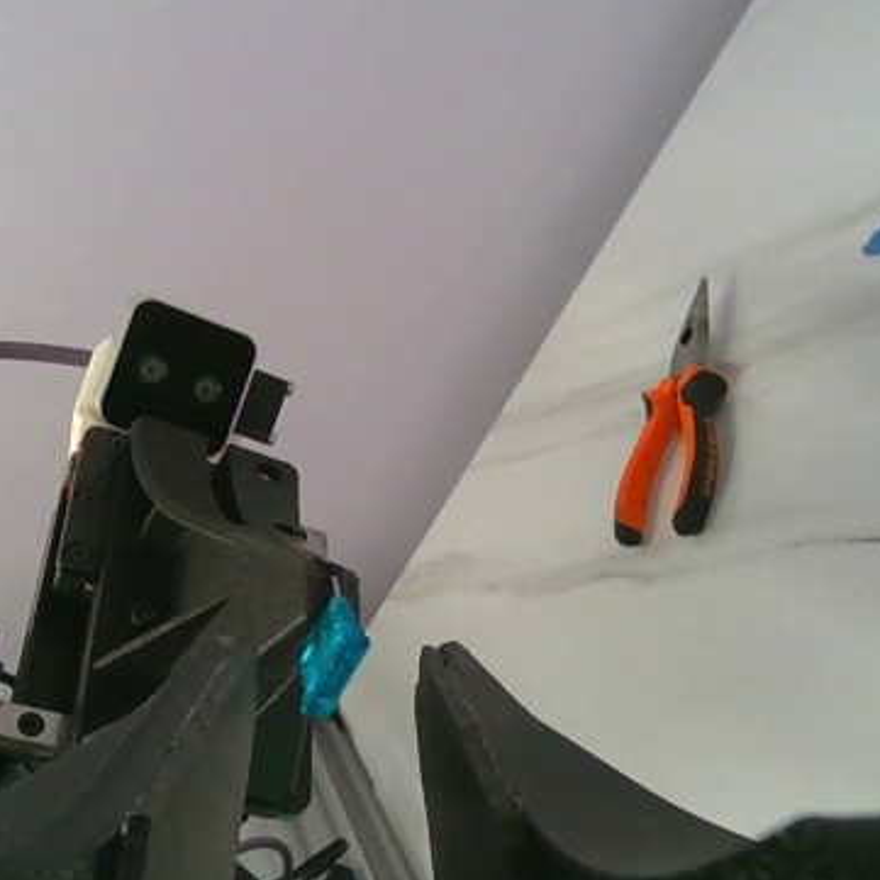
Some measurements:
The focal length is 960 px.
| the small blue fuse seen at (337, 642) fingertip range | 0.8 inches |
